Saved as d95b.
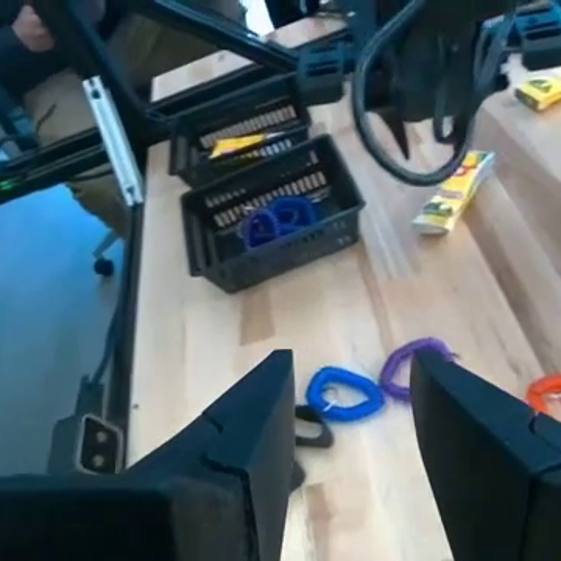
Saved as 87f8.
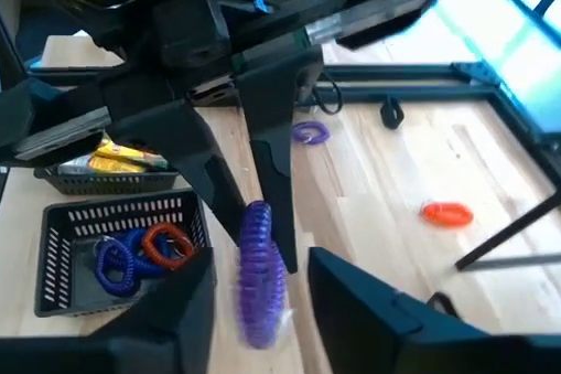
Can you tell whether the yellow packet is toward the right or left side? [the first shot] right
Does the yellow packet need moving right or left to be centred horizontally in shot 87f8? right
